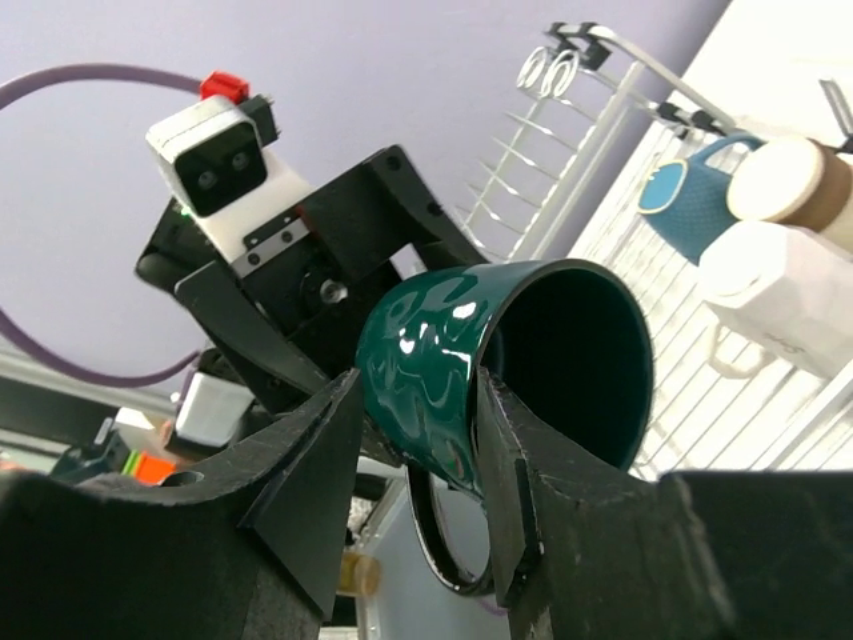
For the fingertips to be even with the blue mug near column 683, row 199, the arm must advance 26 cm.
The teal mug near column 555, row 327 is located 9 cm from the end effector's fingertips.
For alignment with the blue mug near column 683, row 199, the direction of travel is right.
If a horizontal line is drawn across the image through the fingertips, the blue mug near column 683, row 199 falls above it.
